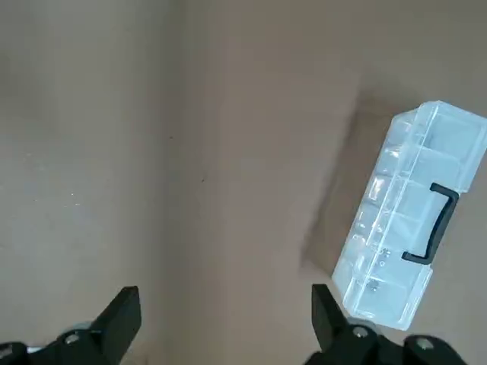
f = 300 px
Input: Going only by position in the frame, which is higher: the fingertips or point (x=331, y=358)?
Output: The fingertips.
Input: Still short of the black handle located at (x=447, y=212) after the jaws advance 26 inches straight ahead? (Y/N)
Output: N.
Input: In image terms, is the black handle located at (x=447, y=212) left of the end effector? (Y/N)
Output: N.
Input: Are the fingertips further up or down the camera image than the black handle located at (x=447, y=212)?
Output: Down.
